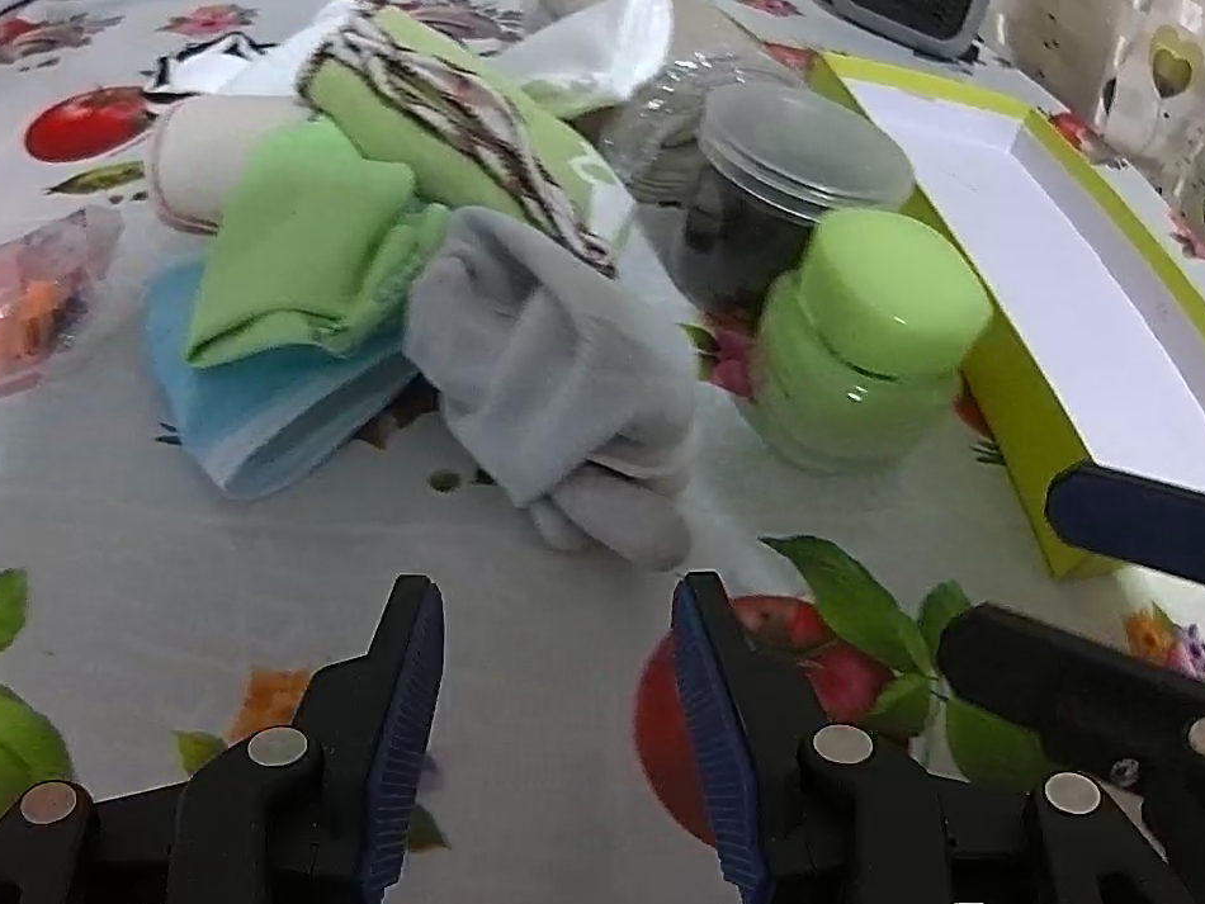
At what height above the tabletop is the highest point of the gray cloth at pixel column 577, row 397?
approx. 5.2 centimetres
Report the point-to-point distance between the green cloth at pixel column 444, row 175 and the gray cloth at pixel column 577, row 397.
approx. 8.9 centimetres
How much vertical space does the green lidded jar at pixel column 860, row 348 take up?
approx. 6.1 centimetres
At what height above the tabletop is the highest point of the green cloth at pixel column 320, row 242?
approx. 5.1 centimetres
